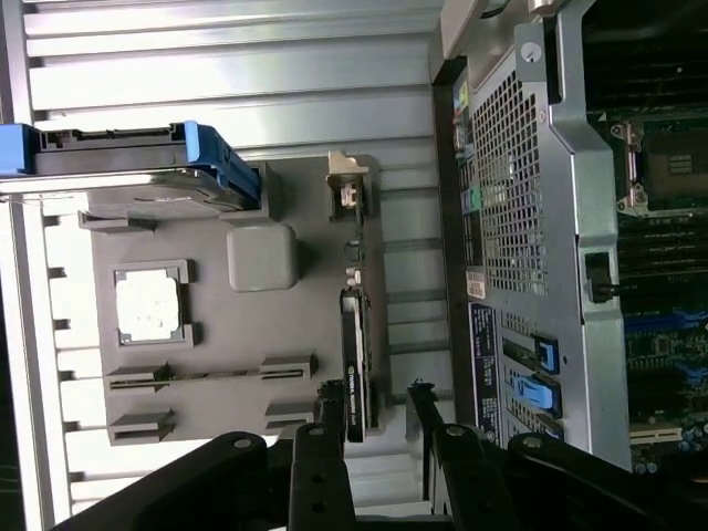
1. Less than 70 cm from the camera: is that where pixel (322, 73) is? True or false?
True.
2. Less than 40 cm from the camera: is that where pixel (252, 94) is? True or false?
True.
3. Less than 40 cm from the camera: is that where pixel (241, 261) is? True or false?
True.
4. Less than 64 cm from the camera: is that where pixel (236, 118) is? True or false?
True.
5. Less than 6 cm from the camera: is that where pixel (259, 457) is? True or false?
False.
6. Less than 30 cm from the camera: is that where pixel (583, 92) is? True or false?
True.
